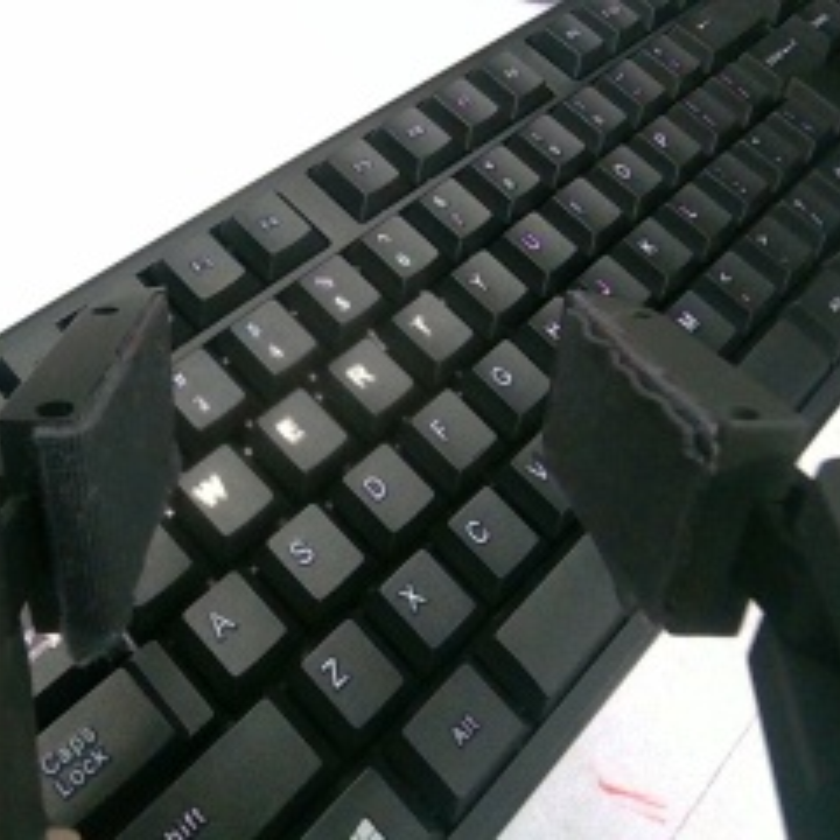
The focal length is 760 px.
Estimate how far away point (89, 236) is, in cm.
18.4
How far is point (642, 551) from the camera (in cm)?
8.7
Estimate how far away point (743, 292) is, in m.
0.178
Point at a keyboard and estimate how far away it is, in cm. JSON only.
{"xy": [729, 162], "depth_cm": 19.7}
